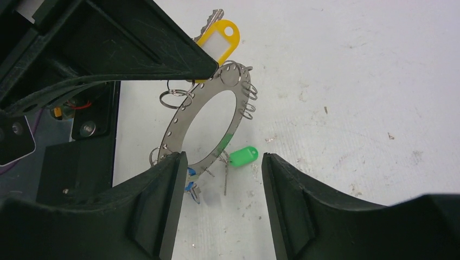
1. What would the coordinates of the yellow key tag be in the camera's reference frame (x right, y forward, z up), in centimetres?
(-0.6, 15.6, 5.9)
